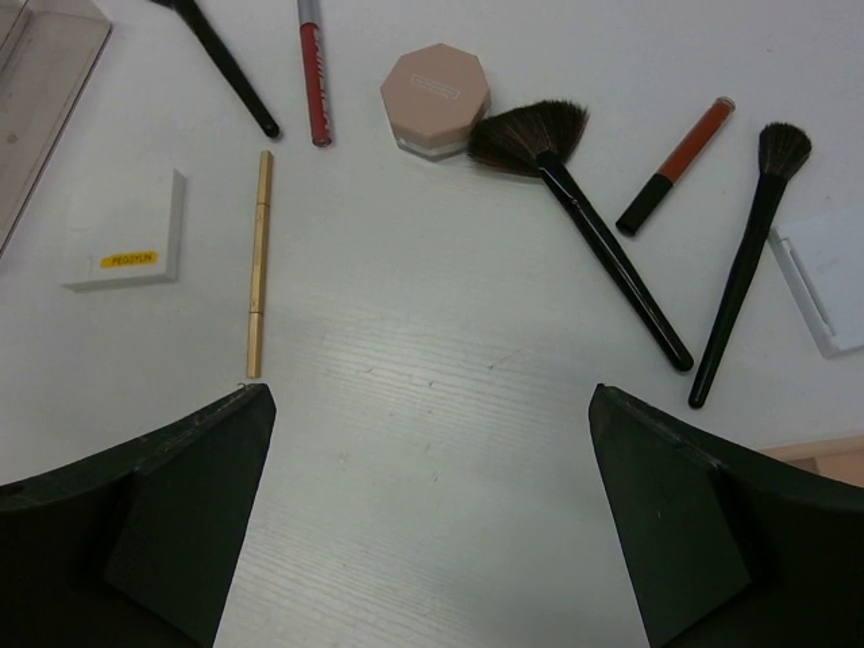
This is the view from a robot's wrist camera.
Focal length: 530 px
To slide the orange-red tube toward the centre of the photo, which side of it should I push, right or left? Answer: right
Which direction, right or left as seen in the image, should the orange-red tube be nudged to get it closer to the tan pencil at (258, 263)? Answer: left
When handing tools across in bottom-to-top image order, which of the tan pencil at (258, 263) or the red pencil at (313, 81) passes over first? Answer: the tan pencil
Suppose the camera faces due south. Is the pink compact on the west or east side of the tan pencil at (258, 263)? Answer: west
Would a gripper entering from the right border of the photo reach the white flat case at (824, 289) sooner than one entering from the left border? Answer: yes
